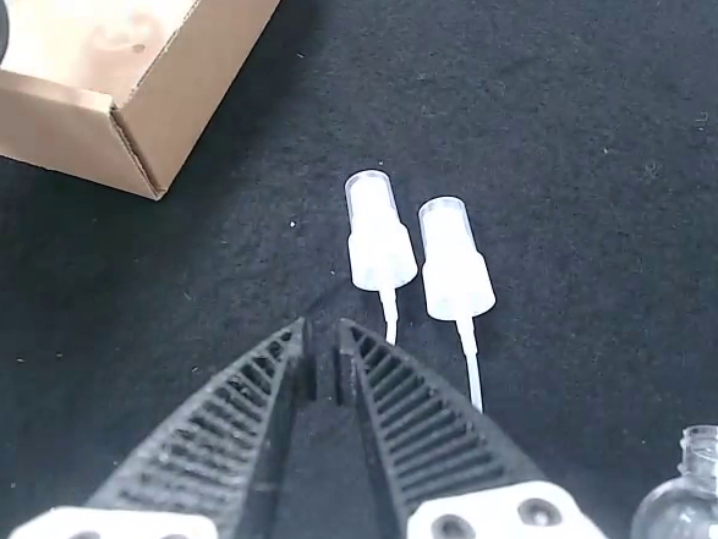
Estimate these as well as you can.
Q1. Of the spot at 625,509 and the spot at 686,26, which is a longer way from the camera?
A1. That would be the spot at 686,26.

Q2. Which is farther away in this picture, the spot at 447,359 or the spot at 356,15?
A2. It's the spot at 356,15.

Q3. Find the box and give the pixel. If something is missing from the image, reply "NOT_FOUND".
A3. 124,113

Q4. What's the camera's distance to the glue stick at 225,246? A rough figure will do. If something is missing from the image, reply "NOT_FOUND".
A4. NOT_FOUND

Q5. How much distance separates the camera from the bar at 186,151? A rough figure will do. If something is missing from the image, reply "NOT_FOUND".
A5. NOT_FOUND

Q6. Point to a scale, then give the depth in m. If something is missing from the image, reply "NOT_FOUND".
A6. NOT_FOUND

